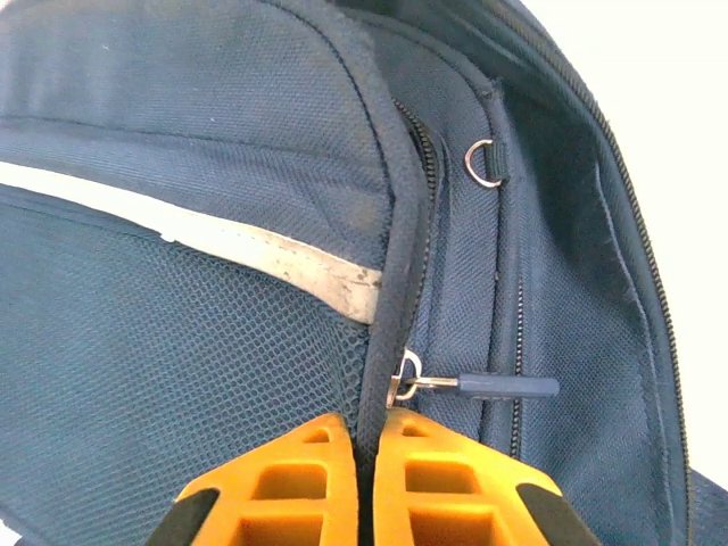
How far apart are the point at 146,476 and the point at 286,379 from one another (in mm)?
55

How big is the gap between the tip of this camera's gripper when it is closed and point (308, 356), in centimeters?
2.0

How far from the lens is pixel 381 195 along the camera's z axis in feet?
0.276

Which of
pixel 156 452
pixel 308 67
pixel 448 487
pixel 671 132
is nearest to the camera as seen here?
pixel 448 487

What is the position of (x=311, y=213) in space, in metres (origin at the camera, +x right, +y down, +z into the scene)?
(-0.010, -0.011, 0.089)

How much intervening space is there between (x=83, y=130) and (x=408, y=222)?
10.8 cm

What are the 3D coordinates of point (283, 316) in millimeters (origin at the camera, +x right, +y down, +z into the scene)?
(-17, 10, 98)

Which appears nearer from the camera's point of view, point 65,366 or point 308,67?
point 308,67

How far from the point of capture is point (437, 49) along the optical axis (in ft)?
0.419

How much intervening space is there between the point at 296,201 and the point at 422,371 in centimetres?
5.3

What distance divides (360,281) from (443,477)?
0.117 feet

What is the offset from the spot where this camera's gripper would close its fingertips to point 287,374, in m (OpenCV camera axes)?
(-0.017, -0.011, 0.005)

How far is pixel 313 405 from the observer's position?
9.6 centimetres

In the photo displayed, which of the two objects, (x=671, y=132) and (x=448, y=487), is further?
(x=671, y=132)

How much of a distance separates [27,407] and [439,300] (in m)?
0.135

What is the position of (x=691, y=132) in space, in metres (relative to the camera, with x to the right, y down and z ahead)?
(0.121, -0.050, 0.160)

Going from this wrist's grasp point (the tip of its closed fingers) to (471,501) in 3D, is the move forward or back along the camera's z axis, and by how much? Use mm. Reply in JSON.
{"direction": "back", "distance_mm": 34}

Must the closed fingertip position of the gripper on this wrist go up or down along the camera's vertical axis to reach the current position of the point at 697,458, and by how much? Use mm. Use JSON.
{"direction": "down", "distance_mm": 28}

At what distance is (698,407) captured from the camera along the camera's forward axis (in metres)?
0.147

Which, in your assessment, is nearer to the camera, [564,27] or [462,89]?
[462,89]

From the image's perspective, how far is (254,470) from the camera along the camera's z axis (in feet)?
0.225

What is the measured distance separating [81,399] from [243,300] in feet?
0.227

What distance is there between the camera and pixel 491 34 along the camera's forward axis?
116mm

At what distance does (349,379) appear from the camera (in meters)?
0.082

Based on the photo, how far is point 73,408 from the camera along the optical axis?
0.132 metres

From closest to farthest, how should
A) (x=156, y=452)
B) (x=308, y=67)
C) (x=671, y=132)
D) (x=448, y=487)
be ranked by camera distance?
(x=448, y=487) → (x=308, y=67) → (x=156, y=452) → (x=671, y=132)

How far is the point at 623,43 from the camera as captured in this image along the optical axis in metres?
0.172
